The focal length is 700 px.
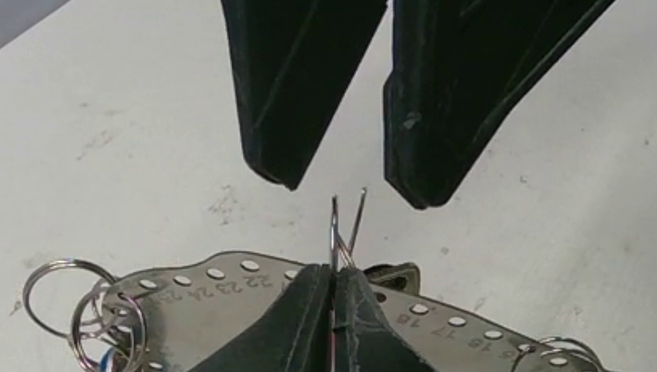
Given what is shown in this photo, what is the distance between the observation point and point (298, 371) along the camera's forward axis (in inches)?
3.55

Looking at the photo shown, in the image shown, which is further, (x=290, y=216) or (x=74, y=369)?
(x=290, y=216)

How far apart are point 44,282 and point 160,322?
1.154 feet

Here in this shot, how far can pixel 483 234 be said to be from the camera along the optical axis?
1.435 ft

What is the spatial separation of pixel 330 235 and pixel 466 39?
324mm

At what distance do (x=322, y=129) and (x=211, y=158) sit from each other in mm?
355

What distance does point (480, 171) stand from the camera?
47.4 centimetres

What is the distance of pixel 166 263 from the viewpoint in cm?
46.9

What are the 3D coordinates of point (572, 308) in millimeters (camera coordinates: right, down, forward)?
(139, 70, 390)

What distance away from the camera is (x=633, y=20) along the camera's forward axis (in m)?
0.560

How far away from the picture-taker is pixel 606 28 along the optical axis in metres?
0.557

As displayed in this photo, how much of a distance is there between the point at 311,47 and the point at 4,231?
1.357 feet

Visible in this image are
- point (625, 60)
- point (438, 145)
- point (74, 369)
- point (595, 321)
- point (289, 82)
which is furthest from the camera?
point (625, 60)

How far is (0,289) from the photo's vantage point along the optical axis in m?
0.481

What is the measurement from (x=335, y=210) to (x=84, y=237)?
0.181m

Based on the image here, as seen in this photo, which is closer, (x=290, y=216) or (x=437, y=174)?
(x=437, y=174)

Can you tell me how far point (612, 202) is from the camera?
43.7 centimetres

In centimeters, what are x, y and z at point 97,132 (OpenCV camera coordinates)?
(-18.9, -4.3, 58.2)

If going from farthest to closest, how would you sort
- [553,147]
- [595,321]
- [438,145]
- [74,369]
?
[553,147]
[74,369]
[595,321]
[438,145]

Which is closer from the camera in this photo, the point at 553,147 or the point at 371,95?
the point at 553,147

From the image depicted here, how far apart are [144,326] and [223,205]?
1.105 feet

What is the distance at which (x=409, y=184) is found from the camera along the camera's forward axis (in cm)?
13.9

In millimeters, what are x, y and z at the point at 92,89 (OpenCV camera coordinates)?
(-207, -85, 625)
